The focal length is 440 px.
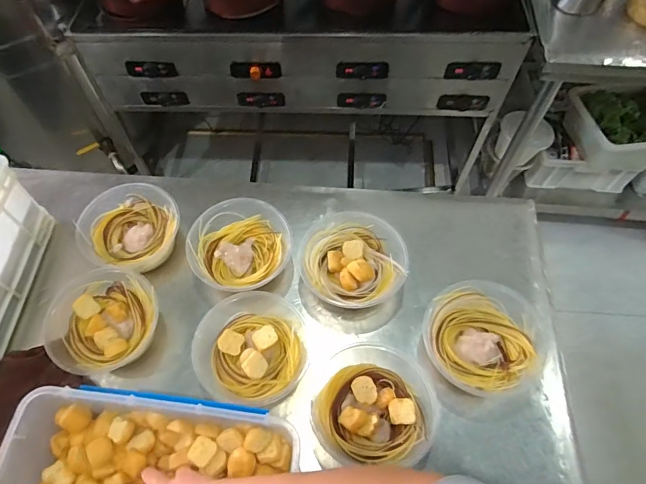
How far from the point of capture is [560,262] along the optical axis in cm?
161.4

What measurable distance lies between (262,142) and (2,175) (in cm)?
131.8

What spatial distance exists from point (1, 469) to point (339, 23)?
1281mm

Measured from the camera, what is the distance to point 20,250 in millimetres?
708

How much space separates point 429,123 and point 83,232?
1.477 m

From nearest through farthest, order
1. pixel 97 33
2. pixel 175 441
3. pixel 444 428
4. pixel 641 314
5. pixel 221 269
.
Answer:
pixel 175 441, pixel 444 428, pixel 221 269, pixel 97 33, pixel 641 314

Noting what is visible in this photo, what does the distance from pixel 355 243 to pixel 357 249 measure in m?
0.014

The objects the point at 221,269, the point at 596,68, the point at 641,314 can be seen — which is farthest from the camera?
the point at 641,314

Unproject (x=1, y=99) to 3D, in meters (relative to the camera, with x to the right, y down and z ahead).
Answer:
(-1.097, -0.484, 1.438)

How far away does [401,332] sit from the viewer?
719 millimetres

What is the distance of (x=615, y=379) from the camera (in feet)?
4.670

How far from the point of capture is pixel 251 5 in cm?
116.4

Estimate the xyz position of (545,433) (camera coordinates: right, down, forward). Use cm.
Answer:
(31.3, 27.2, 62.6)

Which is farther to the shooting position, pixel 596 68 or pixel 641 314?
pixel 641 314

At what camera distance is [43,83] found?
57.87 inches

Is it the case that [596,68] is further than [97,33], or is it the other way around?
[97,33]

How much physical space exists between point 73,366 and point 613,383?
1537 millimetres

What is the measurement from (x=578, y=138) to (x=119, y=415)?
1596 millimetres

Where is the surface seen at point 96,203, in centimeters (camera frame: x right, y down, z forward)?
(-39.4, -6.6, 73.3)

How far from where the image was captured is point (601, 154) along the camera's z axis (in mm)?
1467

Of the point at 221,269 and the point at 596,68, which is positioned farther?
the point at 596,68

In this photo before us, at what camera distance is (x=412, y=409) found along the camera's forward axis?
1.909ft

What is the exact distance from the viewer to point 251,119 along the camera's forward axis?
6.154 feet
